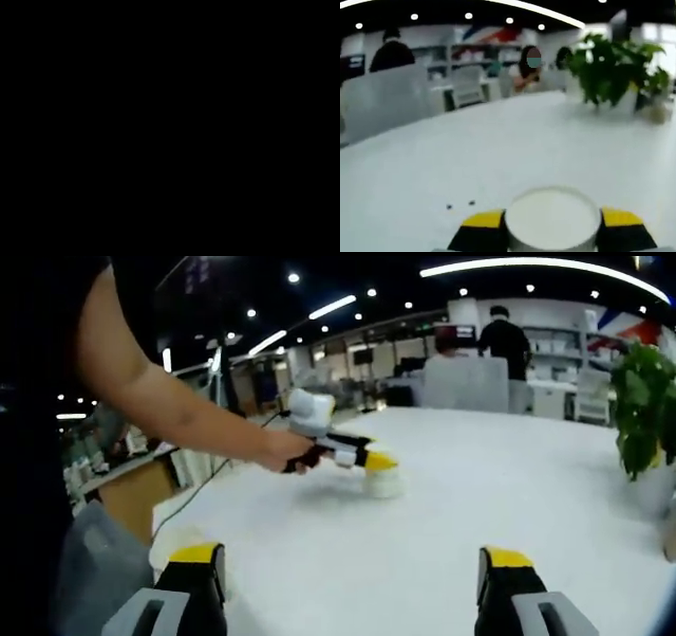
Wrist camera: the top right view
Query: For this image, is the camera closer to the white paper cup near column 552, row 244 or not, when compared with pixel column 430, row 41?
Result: yes
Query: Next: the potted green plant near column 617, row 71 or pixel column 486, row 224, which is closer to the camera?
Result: pixel column 486, row 224
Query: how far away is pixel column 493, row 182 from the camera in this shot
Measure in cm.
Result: roughly 27.7 cm
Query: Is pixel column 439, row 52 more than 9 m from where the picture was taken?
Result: no
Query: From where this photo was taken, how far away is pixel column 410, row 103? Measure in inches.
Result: roughly 28.5 in
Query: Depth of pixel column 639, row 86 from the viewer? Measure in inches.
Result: roughly 18.6 in
